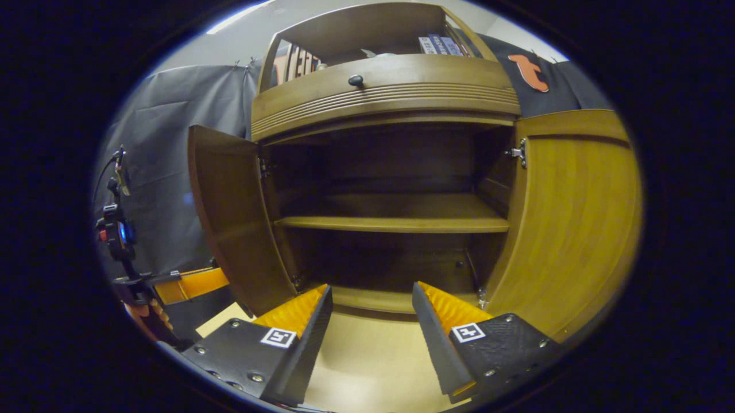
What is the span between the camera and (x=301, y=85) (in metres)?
0.271

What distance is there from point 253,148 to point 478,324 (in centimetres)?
46.5

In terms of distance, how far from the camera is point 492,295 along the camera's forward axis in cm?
25.3

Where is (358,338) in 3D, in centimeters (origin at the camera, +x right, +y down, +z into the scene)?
(-2.4, 36.2, 35.6)

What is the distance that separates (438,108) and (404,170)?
0.327 meters

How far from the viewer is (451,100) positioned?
20.6cm

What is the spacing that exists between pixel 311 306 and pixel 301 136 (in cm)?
33.0

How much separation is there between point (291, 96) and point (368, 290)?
564mm

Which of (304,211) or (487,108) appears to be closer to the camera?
(487,108)

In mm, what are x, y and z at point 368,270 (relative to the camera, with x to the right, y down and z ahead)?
(1, 213, 555)

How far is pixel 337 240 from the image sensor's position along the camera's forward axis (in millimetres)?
713

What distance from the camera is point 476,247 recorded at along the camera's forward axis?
1.452ft

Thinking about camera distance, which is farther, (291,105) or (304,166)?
(304,166)

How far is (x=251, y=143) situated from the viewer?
12.74 inches

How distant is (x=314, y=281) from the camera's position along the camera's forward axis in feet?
1.673

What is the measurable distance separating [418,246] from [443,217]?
33.1 cm

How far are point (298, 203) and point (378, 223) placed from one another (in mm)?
273

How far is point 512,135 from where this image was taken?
0.655ft

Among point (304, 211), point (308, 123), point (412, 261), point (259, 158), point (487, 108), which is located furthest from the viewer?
point (412, 261)

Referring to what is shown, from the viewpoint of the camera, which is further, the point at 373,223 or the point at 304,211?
the point at 304,211

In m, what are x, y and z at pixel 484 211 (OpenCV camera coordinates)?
(0.236, 0.002, 0.321)

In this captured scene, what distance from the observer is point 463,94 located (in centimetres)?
19.6

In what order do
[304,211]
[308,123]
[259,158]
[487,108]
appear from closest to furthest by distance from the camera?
1. [487,108]
2. [308,123]
3. [259,158]
4. [304,211]
